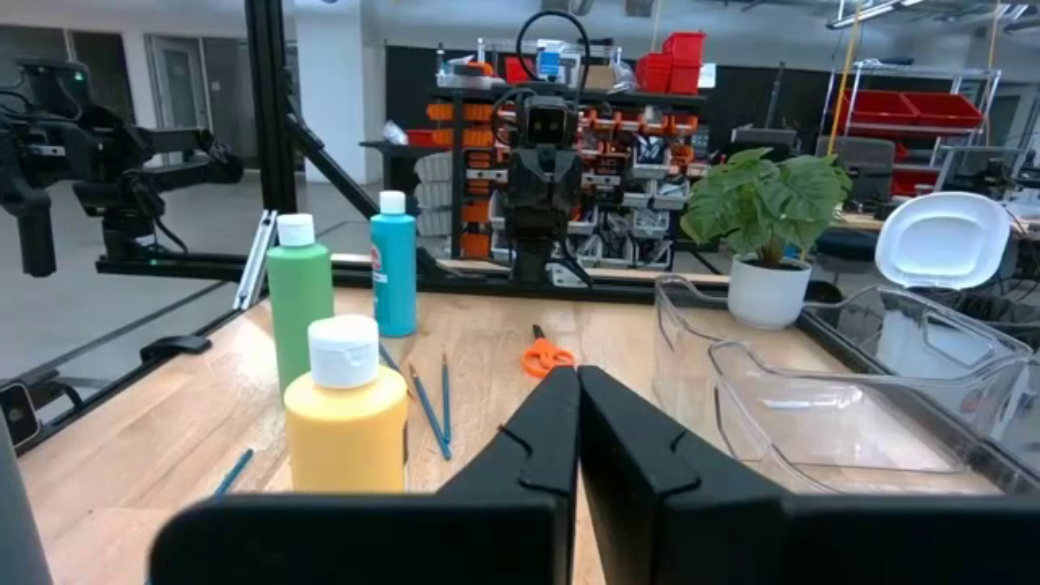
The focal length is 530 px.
the white cap at (342,335) width = 2.7 centimetres.
farther object (the green bottle at (301,259) | the white cap at (342,335)) = The green bottle.
the yellow bottle at (345,398) to the green bottle at (301,259) dist = 23.8 centimetres.
range to the yellow bottle at (345,398) = 21.0 centimetres.
